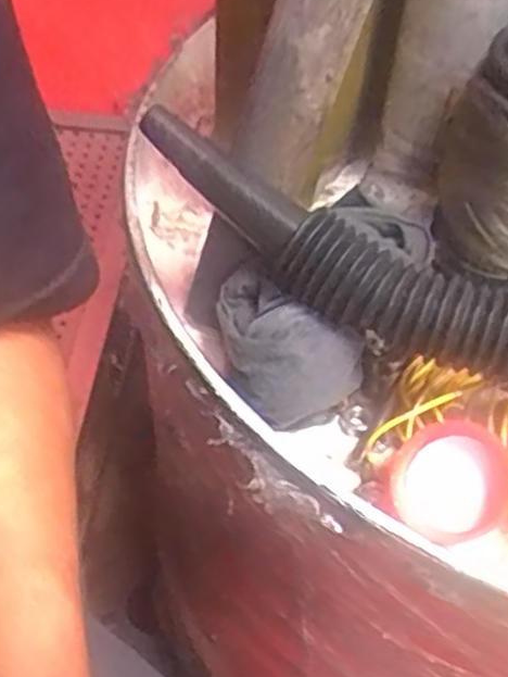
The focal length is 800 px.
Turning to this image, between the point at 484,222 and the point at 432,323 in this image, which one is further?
the point at 484,222

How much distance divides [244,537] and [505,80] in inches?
9.25

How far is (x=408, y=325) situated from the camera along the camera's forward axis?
0.307 metres

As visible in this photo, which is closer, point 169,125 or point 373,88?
point 169,125

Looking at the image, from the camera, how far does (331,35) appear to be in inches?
11.84

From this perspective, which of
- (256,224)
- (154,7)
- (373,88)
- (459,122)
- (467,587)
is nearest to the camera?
(467,587)

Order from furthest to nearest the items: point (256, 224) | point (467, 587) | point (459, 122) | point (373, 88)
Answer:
point (373, 88) > point (459, 122) > point (256, 224) > point (467, 587)

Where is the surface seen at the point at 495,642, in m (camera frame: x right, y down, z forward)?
(0.098, 0.122, 0.310)

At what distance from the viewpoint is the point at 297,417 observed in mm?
323

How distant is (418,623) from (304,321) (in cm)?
13.7

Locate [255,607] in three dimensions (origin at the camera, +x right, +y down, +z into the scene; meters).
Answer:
(0.001, 0.154, 0.441)

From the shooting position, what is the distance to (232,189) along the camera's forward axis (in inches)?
12.64

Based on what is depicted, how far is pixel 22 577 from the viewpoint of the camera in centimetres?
26.0

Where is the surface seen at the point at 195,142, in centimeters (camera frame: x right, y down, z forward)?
(-2.2, -7.2, 32.2)

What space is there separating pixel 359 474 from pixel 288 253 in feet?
0.305

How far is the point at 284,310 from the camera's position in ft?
1.051

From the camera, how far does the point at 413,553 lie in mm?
298

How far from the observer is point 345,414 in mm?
350

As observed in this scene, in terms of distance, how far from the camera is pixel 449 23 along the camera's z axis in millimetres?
390

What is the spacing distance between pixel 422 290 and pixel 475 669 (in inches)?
6.53

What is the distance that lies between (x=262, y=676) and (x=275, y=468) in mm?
231

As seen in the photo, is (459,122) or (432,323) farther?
(459,122)
